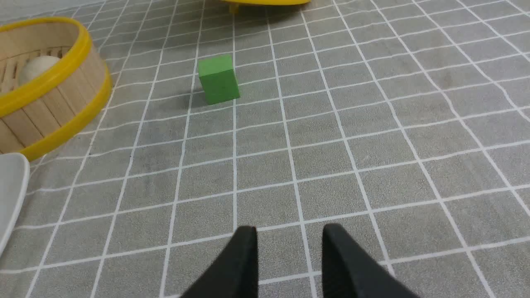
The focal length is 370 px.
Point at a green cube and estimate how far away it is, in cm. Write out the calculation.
Position in the image: (214, 67)
Edge pixels: (212, 57), (223, 101)
Span in pixels = sqrt((223 - 212)^2 + (101 - 57)^2) = 45 px
Actual span ≈ 4.8 cm
Distance from the camera = focal length * actual span / span in pixels = 370 * 4.8 / 45 = 39.5 cm
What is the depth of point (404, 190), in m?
0.28
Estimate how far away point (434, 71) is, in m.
0.38
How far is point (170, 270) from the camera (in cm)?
25.9
